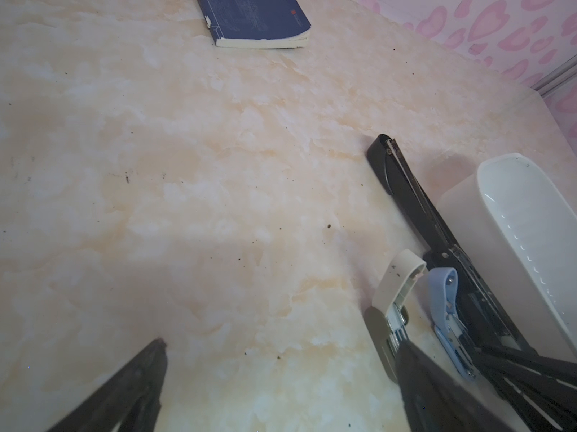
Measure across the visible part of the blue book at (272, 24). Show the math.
Physical span ≈ 13.1 cm
Edges: (207, 24), (309, 24)
Span in pixels = 309 - 207 = 102 px
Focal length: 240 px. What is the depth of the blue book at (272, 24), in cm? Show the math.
Distance = focal length · physical span / span in pixels = 240 · 13.1 / 102 = 30.8 cm
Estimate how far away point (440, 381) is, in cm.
7.0
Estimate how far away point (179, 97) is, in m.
0.239
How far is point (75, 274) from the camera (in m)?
0.159
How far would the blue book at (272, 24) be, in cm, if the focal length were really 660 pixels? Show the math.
Distance = focal length · physical span / span in pixels = 660 · 13.1 / 102 = 84.8 cm
